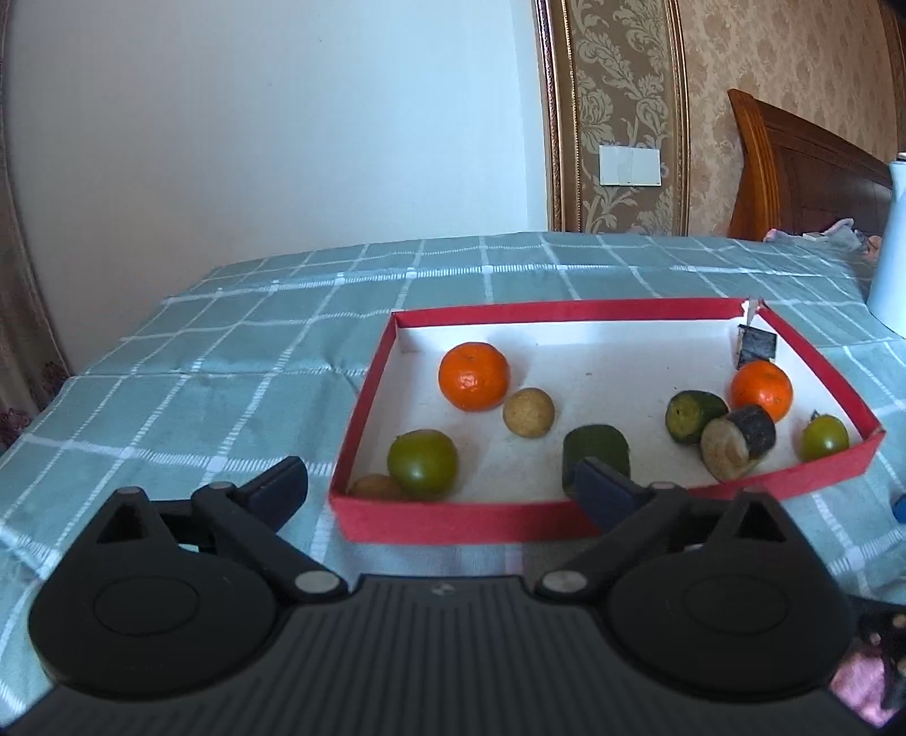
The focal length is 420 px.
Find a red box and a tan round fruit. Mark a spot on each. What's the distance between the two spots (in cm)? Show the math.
Red box: pixel (633, 341), depth ≈ 31.4 cm
Tan round fruit: pixel (530, 410), depth ≈ 22.2 cm
Difference across the image ≈ 11.4 cm
Depth difference = 31.4 - 22.2 = 9.2 cm
Total distance = sqrt(difference across the image^2 + depth difference^2) = sqrt(11.4^2 + 9.2^2) = 14.6 cm
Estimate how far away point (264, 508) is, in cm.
10.6
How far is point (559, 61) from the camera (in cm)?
66.6
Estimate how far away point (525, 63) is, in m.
0.711
